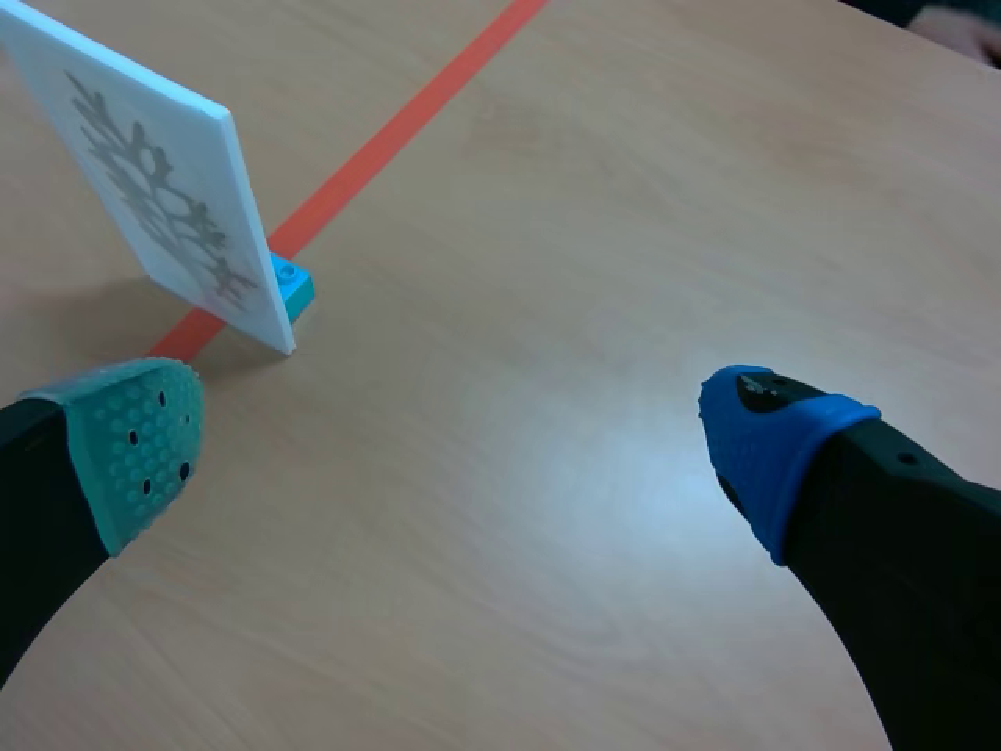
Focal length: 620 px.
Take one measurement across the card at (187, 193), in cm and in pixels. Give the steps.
Physical span ≈ 15.2 cm
Edge pixels: (90, 40), (289, 352)
Span in the image = √((289 - 90)² + (352 - 40)²) = 370 px
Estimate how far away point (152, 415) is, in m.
0.095
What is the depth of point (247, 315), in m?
0.293
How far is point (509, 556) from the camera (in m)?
0.281
